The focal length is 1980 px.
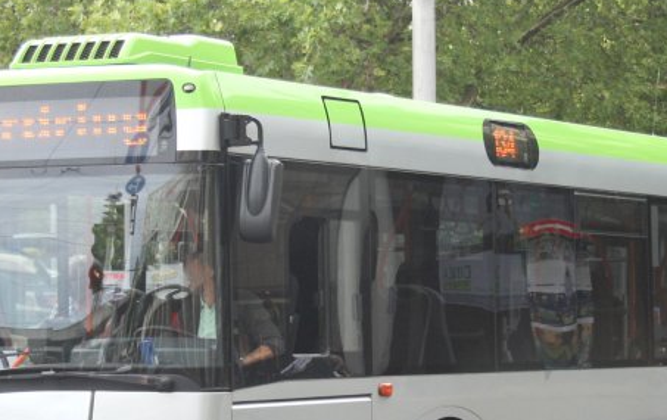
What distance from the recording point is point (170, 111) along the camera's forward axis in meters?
9.52

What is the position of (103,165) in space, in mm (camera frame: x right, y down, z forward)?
(-1111, -214, 9543)

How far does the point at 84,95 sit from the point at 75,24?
1468 centimetres

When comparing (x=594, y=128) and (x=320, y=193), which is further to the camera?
(x=594, y=128)

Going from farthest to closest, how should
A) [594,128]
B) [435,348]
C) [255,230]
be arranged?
[594,128] > [435,348] > [255,230]

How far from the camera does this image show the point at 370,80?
76.4 ft

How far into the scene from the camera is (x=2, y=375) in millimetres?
9520

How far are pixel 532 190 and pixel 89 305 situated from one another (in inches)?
147

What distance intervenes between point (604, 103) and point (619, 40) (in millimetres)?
816

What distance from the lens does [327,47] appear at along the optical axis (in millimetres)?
21789

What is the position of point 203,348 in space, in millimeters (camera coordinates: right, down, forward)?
(-614, 656, 9345)

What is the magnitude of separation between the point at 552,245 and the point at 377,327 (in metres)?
2.10

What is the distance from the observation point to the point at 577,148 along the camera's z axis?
1277cm

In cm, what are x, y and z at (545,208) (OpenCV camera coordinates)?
(132, -1, 1233)

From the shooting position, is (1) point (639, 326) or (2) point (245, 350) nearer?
(2) point (245, 350)

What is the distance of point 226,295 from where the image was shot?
9.42 m

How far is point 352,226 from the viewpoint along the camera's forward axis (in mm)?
10479

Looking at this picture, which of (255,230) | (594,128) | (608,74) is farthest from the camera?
(608,74)

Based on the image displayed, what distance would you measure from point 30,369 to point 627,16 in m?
16.5

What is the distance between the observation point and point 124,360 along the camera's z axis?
9.34 meters

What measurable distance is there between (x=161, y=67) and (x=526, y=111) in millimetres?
15980

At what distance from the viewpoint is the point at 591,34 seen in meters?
24.7

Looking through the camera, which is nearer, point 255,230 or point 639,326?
point 255,230
